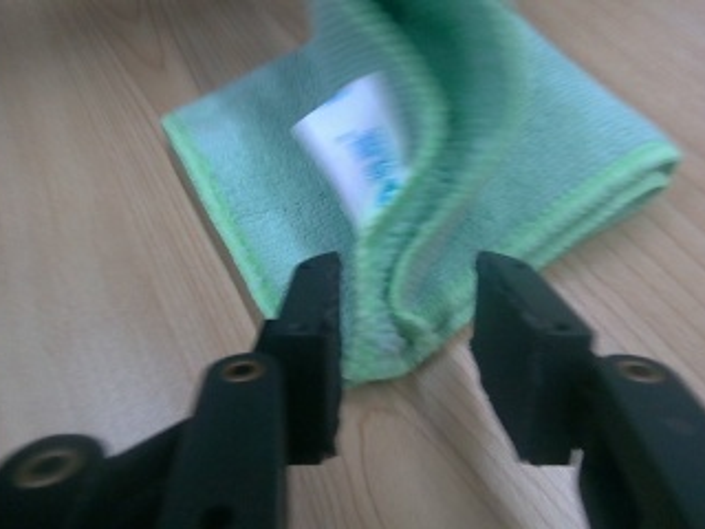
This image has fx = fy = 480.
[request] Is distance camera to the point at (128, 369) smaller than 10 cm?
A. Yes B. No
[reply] B
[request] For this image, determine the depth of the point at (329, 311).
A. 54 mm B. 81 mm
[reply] B
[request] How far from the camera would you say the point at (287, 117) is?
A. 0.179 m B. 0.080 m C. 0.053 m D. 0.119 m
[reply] A
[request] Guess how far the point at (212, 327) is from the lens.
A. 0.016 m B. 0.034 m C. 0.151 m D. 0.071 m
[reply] C
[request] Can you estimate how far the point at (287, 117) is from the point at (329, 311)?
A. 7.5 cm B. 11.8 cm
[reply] B
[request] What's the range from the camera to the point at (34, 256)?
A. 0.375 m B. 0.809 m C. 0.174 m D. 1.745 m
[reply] C
